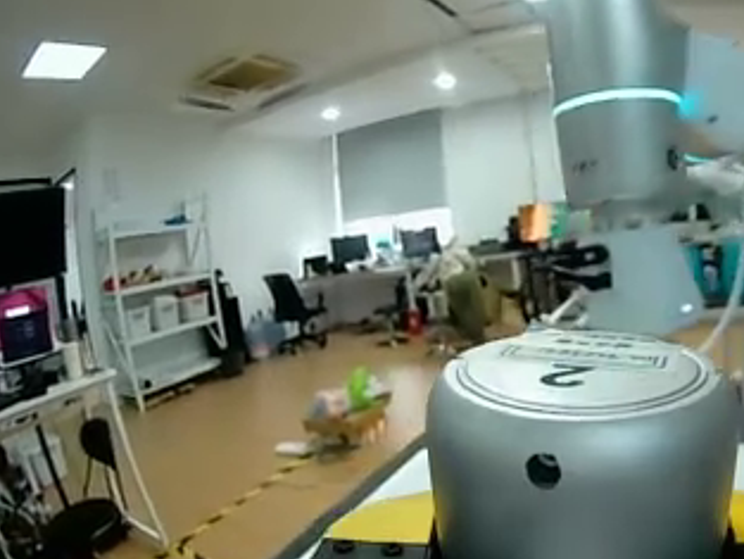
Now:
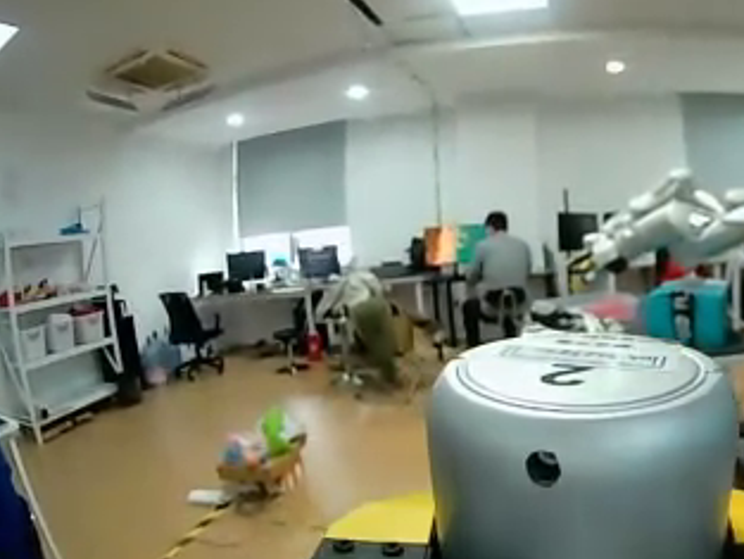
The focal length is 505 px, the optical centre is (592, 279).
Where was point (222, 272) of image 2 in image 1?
[326, 255]
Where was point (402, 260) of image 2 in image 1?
[499, 237]
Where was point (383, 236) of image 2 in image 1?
[482, 216]
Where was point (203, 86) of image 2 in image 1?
[294, 85]
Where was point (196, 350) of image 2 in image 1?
[299, 327]
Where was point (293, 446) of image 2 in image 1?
[377, 402]
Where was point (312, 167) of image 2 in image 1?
[412, 153]
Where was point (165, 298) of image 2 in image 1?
[268, 280]
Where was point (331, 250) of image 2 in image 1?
[431, 231]
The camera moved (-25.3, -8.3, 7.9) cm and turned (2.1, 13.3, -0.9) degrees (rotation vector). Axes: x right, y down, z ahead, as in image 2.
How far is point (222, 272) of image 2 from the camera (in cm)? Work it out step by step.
Same point in image 1: (326, 255)
Lens distortion: too large to triangulate
Depth ≈ 451.6 cm
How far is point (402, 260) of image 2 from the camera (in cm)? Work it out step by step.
Same point in image 1: (499, 237)
Lens distortion: too large to triangulate
Depth ≈ 473.8 cm
